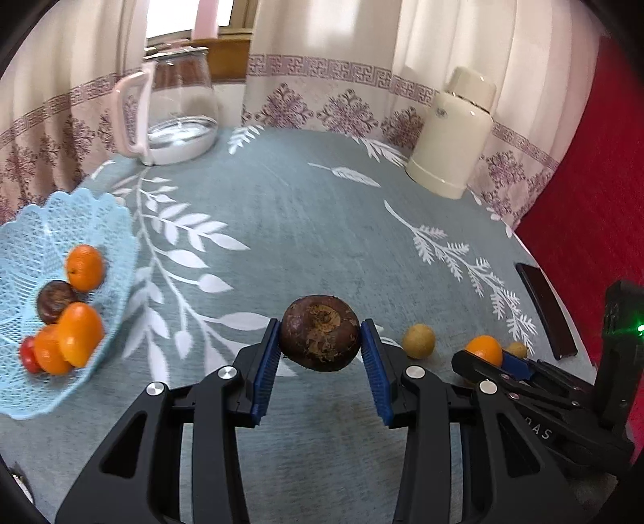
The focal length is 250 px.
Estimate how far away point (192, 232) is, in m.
0.222
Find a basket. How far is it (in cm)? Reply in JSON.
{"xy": [117, 226], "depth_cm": 15.6}
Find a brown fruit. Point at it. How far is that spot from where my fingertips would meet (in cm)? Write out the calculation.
Where the fingertips would meet: at (319, 328), depth ≈ 13.1 cm
Brown fruit: at (320, 337), depth ≈ 10.6 cm
Ahead = object depth − fingertip depth = 10.6 − 13.1 = -2.5 cm
Right of the fingertips ≈ 0.1 cm
Down from the fingertips ≈ -0.2 cm
Distance = √(ahead² + right² + down²) = √((-2.5)² + 0.1² + (-0.2)²) = 2.5 cm
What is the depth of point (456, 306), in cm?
21.8
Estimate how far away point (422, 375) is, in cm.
7.6
